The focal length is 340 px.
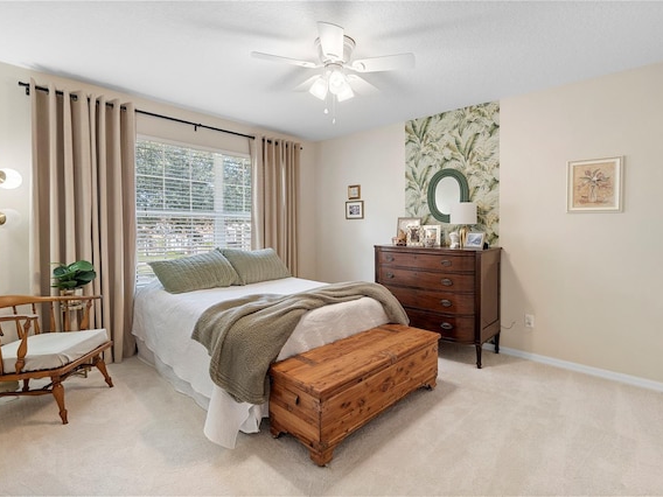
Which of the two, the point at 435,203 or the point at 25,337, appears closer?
the point at 25,337

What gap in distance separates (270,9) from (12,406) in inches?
123

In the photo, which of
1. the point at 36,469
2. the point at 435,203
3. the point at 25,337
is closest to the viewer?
the point at 36,469

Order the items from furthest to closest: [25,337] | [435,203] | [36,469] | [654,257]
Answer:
1. [435,203]
2. [654,257]
3. [25,337]
4. [36,469]

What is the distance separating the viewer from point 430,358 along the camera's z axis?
103 inches

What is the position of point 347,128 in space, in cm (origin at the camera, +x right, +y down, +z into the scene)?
(21, -154, 443)

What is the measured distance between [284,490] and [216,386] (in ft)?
2.24

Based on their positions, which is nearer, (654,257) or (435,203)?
(654,257)

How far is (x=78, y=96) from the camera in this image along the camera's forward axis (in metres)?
3.00

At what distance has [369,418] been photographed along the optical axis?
2.10m

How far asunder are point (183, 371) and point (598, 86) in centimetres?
401

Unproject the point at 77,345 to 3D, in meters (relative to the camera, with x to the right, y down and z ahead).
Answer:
(-1.74, 0.67, 2.42)

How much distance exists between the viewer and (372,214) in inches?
177

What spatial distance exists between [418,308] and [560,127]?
2083 mm

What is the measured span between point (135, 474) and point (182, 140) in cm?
314

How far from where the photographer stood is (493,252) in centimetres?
326

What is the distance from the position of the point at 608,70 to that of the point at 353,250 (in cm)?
316

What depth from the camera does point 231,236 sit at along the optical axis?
4303 mm

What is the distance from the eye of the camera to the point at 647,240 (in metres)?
2.63

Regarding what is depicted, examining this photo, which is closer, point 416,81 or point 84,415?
point 84,415

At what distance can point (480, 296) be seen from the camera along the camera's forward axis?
3.07m

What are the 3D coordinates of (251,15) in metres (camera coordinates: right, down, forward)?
(-0.47, -1.39, 2.07)

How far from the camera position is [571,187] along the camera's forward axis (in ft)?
9.74
